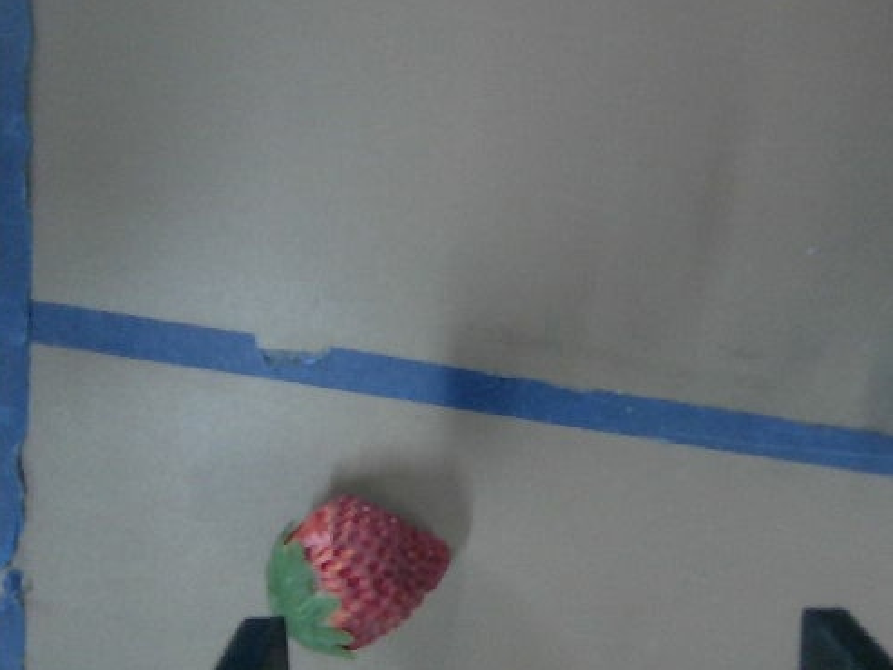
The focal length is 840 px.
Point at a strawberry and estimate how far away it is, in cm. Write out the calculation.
Location: (354, 571)
Opposite edges: (301, 523), (399, 621)
Size in pixels = sqrt((399 - 301)^2 + (621 - 523)^2) = 139 px
Physical size: about 2.9 cm
Depth = focal length * physical size / size in pixels = 840 * 2.9 / 139 = 17.5 cm
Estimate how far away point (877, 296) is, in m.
0.178
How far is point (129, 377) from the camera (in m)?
0.185
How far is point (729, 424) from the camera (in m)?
0.187
